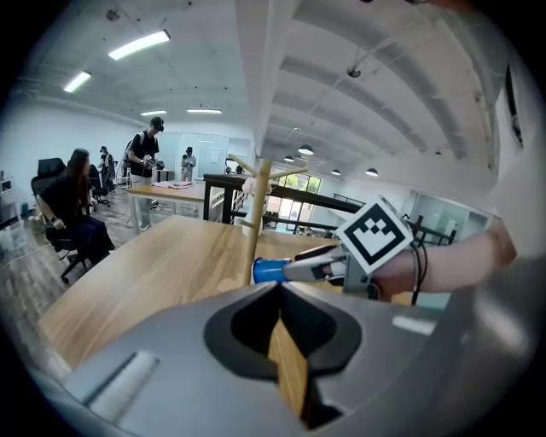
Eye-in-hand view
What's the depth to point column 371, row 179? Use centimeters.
Looks like 520.0 cm.
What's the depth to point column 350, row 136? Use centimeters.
Looks like 413.0 cm.
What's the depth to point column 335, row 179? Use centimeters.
Looks like 685.1 cm.
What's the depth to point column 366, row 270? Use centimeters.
Looks like 12.1 cm.
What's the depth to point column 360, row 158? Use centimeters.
Looks like 532.1 cm.
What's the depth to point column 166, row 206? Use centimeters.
Looks like 256.4 cm.
